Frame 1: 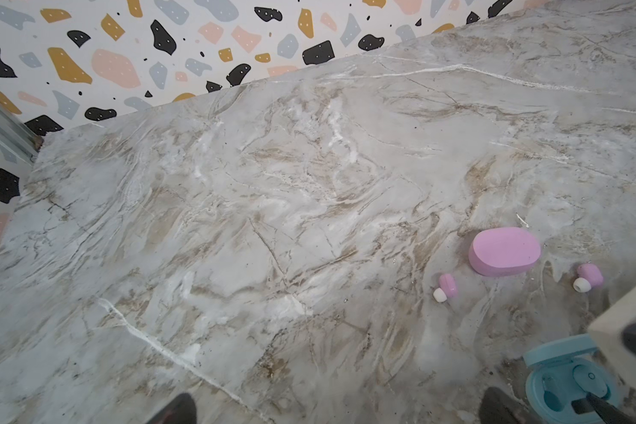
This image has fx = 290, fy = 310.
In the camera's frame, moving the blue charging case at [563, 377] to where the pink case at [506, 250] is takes 1.5 cm left, 8.8 cm up and 4.8 cm forward.
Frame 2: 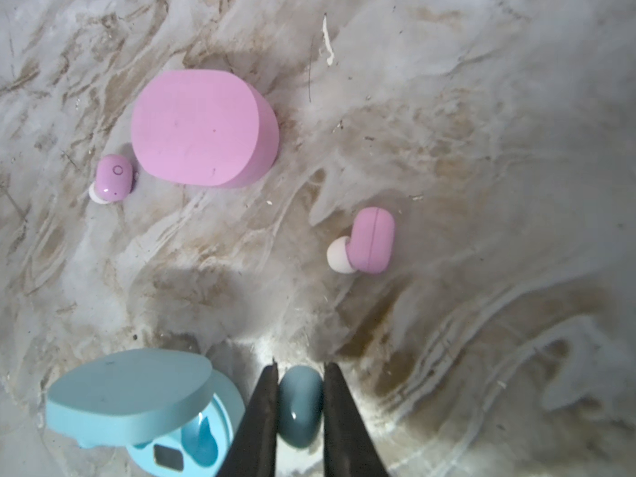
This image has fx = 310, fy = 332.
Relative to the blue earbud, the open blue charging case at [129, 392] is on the left in the image.
